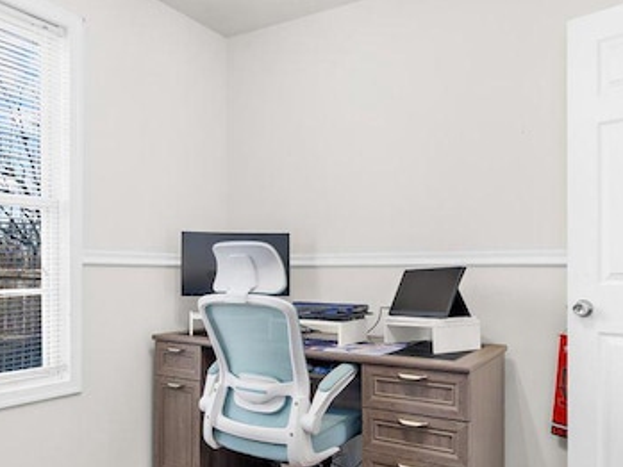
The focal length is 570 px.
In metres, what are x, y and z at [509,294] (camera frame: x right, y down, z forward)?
(0.93, 0.30, 2.68)

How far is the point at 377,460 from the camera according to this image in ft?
7.24

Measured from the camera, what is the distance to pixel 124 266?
2.92 meters

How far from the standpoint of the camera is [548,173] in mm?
2644

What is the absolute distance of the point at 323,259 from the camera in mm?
3240

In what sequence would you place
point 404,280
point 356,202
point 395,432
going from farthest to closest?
point 356,202 > point 404,280 > point 395,432

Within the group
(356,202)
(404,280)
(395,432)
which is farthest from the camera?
(356,202)

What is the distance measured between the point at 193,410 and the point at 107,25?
1966 mm

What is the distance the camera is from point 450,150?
2.91 metres

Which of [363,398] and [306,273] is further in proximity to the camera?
[306,273]

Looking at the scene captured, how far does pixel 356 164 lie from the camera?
3.20 metres

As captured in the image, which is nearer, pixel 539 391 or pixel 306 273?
pixel 539 391

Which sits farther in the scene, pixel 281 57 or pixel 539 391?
pixel 281 57

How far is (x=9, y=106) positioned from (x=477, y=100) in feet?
7.02

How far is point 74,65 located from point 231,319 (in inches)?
58.7

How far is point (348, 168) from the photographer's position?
3.23 meters

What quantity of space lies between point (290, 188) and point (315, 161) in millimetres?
219

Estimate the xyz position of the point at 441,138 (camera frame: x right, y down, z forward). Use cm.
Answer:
(65, -46, 294)

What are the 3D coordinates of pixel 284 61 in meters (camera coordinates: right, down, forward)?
(-0.16, -1.00, 3.52)

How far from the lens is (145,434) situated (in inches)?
115

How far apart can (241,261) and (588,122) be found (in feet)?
5.04

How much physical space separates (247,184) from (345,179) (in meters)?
0.69

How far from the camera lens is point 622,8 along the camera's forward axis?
240cm
